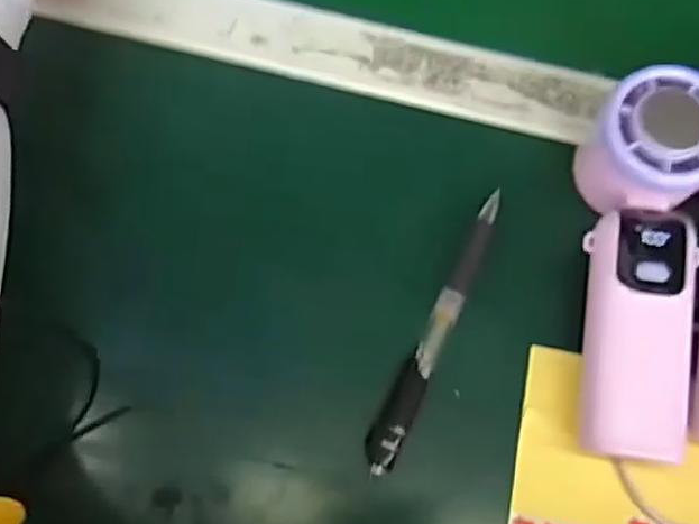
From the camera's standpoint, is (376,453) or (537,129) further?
(537,129)

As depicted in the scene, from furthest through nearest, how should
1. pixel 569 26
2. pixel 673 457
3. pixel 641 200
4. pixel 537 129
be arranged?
pixel 569 26
pixel 537 129
pixel 641 200
pixel 673 457

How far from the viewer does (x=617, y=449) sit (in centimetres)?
29.9

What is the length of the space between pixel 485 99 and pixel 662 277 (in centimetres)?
12.9

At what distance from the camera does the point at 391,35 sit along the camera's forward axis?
0.389m

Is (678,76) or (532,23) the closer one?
(678,76)

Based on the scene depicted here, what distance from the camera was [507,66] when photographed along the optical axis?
384 millimetres

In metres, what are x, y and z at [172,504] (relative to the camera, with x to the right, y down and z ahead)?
(-0.074, 0.101, 0.313)

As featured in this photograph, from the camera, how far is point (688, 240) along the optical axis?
316 mm

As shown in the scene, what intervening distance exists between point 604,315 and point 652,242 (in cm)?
3.7

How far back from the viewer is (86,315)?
41.4 cm

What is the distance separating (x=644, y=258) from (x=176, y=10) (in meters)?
0.260

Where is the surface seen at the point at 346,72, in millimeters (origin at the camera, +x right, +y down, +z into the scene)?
(-2, -96, 384)

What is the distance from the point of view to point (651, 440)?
0.297 m

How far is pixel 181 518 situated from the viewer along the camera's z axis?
0.311 meters

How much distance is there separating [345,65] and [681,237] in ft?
0.598

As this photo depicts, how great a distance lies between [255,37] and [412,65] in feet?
0.269

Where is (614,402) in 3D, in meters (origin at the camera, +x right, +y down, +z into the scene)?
(0.108, 0.057, 0.303)

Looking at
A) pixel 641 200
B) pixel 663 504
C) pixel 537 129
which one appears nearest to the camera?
pixel 641 200

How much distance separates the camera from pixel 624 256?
313mm

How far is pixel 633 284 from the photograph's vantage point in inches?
12.23

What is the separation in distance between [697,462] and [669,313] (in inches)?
6.44
